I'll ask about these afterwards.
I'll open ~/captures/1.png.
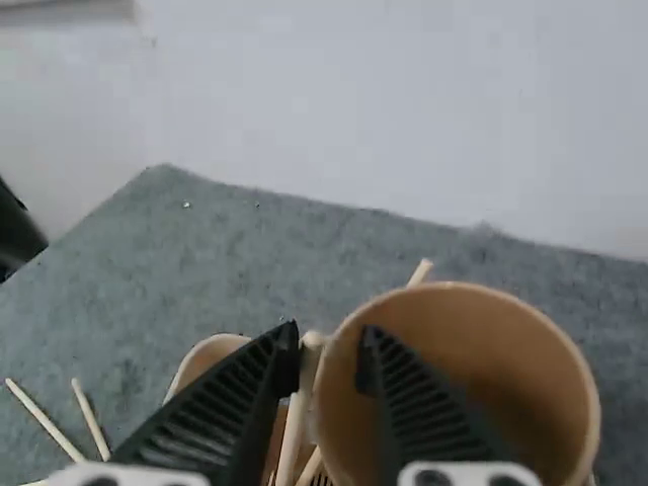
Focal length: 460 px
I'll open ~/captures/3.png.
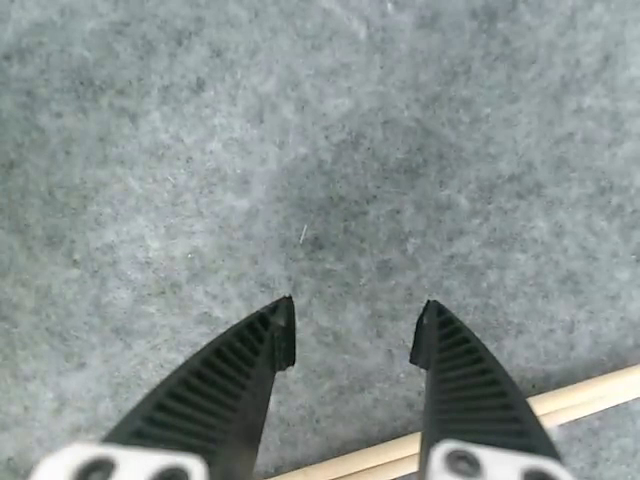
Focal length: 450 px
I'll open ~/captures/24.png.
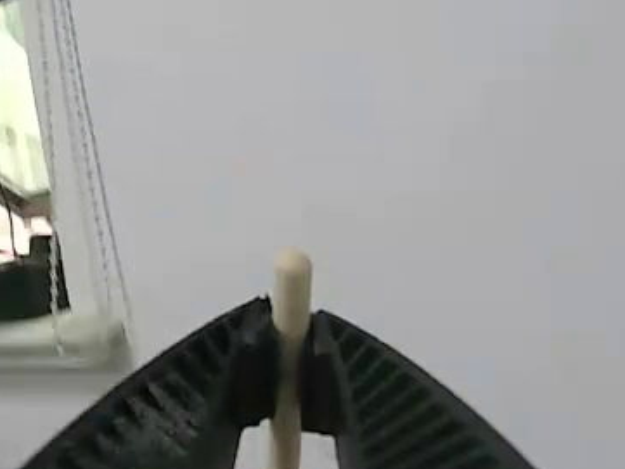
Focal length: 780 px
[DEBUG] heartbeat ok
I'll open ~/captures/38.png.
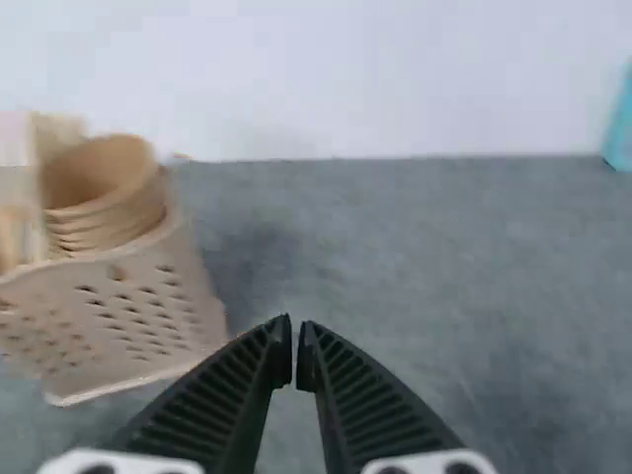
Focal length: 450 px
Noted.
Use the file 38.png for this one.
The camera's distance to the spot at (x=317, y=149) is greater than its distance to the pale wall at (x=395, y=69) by 8.4 centimeters.
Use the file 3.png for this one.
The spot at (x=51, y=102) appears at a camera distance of 14.2 centimeters.
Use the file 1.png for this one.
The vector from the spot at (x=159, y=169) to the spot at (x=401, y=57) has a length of 40.1 centimeters.
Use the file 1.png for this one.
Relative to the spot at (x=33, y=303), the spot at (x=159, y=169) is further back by 12.1 centimeters.
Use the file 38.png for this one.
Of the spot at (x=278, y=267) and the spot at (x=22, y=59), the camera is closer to the spot at (x=278, y=267).
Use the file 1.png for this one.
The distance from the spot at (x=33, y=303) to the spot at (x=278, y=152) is 32.1 centimeters.
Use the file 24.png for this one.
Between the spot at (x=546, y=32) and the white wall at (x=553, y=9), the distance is 1.2 centimeters.
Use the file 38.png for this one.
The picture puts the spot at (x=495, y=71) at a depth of 47.2 centimeters.
